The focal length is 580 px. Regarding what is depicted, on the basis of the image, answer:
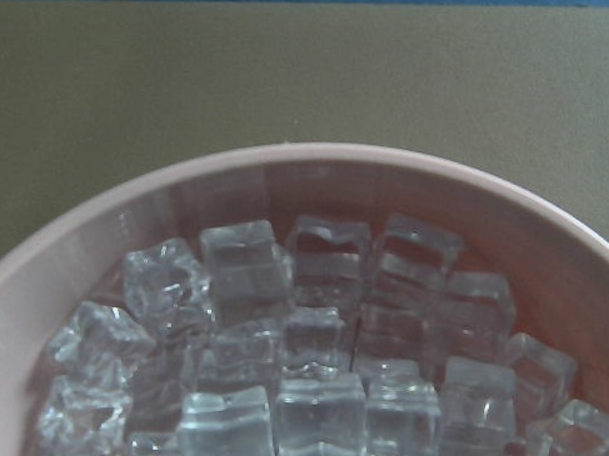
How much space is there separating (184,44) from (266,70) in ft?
0.10

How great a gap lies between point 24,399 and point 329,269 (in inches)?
3.63

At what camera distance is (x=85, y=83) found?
21.7 centimetres

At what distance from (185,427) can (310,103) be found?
121mm

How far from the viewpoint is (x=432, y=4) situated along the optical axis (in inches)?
8.47

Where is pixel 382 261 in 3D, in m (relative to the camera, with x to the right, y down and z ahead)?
(0.023, 0.010, 0.171)

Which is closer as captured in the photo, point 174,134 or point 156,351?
point 156,351

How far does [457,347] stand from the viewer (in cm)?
17.0

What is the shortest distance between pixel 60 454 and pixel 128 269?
0.204ft

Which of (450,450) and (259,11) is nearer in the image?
(450,450)

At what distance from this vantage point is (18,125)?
21.8 cm

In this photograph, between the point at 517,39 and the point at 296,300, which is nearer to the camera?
the point at 296,300

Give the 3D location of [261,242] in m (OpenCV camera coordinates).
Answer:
(-0.012, 0.004, 0.166)

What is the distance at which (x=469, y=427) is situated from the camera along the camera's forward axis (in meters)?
0.16

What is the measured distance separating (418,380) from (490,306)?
31 mm

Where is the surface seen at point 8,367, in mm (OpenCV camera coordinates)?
(-74, 35, 149)

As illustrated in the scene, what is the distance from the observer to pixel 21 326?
0.467 feet

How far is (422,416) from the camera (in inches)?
6.38

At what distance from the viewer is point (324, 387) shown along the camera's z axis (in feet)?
0.54

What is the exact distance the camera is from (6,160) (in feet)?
0.72

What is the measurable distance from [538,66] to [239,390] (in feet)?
0.52
